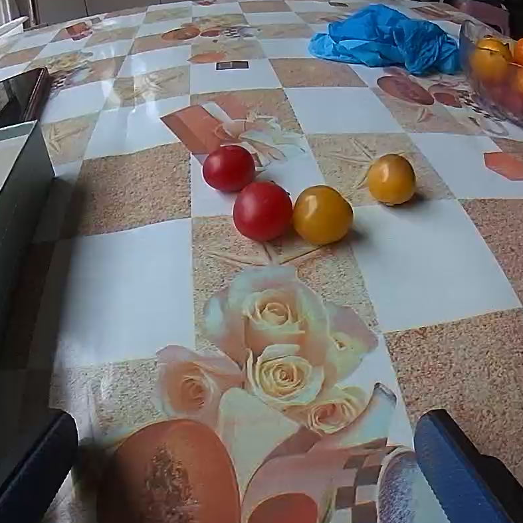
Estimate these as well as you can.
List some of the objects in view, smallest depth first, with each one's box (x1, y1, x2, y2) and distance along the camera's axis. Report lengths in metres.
1. yellow cherry tomato: [292, 185, 353, 245], 0.149 m
2. red cherry tomato: [233, 181, 292, 242], 0.152 m
3. orange fruit: [367, 154, 416, 205], 0.165 m
4. red cherry tomato: [202, 145, 255, 192], 0.173 m
5. orange fruit: [469, 47, 511, 85], 0.218 m
6. blue glove: [308, 4, 460, 74], 0.279 m

